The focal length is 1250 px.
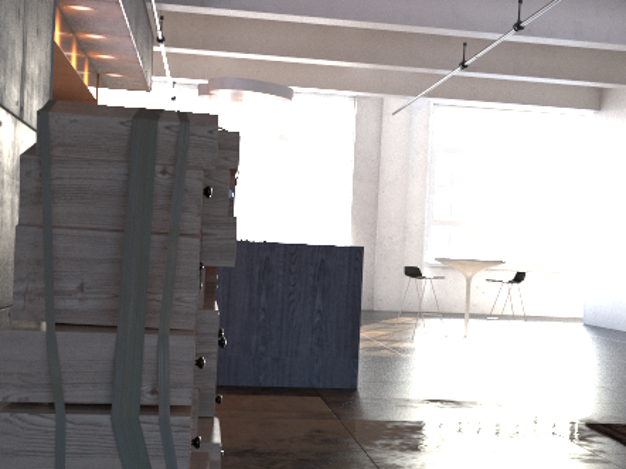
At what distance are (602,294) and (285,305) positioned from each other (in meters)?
11.8

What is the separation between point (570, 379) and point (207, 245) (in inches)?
257

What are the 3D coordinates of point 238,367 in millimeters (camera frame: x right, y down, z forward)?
(-483, 883, 8424)

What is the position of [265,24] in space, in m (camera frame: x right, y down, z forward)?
(-0.59, -2.71, 16.61)

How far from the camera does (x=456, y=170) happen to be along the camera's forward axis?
22774mm

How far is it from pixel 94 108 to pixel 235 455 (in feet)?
7.50

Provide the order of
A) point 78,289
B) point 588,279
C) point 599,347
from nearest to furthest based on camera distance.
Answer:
point 78,289 < point 599,347 < point 588,279

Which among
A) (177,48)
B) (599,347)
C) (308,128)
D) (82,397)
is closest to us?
(82,397)

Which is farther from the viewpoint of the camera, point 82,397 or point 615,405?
point 615,405

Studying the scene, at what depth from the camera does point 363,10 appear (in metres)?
13.8

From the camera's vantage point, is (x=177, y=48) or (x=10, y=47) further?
(x=177, y=48)

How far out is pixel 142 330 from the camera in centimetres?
319

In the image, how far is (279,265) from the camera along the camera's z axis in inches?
333

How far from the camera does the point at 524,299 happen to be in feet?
74.5

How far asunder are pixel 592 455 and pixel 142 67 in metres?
8.36

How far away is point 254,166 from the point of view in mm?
22213

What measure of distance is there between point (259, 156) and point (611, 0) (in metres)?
9.29

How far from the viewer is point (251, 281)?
27.7 feet

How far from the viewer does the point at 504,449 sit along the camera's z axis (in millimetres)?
5851

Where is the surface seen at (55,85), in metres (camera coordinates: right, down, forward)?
(-2.48, -1.45, 12.82)

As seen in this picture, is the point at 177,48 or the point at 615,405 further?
the point at 177,48

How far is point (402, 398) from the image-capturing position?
26.1 ft

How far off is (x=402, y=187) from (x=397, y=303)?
6.76 ft
